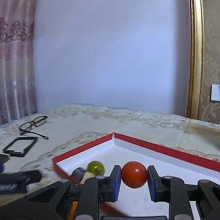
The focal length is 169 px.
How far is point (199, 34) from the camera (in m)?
0.737
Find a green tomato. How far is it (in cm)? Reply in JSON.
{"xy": [95, 167], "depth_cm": 28.7}
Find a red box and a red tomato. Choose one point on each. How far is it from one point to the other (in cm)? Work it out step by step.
Red box: pixel (171, 151), depth ~ 34.8 cm
Red tomato: pixel (134, 174), depth ~ 12.5 cm
Offset in the image plane ~ 8.0 cm
Depth offset = 34.8 - 12.5 = 22.3 cm
Total distance = sqrt(offset in the image plane**2 + depth offset**2) = sqrt(8.0**2 + 22.3**2) = 23.7 cm
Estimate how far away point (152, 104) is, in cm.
104.2
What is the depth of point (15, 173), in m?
0.160
